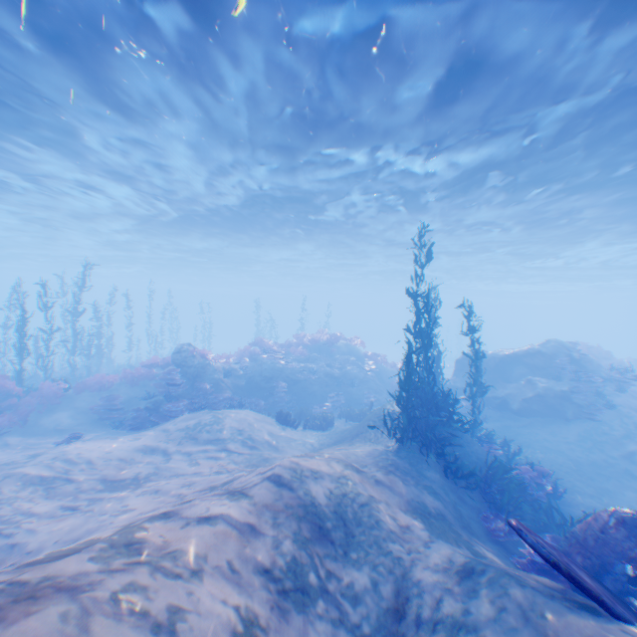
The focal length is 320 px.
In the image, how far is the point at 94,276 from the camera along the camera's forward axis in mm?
63500

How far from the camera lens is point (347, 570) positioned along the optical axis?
14.1ft

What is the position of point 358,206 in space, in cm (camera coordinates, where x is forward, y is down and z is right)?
(2031, -714, 257)

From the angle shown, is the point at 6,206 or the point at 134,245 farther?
the point at 134,245

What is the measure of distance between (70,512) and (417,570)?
6720mm

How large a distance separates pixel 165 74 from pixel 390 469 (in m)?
13.1

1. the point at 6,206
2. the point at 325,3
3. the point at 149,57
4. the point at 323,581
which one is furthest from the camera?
the point at 6,206

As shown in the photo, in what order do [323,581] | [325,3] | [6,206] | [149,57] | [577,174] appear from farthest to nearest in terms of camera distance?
[6,206] > [577,174] > [149,57] > [325,3] > [323,581]

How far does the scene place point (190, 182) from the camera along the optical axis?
17766 millimetres

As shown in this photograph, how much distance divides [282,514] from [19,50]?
46.4 feet

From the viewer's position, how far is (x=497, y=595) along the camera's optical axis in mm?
3914

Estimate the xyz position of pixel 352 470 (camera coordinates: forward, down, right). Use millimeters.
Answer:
(6387, 3044, 689)

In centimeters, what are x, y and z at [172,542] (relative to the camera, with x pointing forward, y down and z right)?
(347, 244, -159)

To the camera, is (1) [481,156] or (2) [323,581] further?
(1) [481,156]

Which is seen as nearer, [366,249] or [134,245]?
[366,249]

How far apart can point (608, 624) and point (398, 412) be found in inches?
259

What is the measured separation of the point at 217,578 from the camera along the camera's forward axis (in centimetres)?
328

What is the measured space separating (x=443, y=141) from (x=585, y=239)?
2046cm

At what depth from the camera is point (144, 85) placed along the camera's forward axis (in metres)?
10.4

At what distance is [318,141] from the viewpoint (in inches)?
522

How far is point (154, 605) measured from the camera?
265 cm

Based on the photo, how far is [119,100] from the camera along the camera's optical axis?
1118 centimetres

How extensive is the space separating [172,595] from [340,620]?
210 centimetres
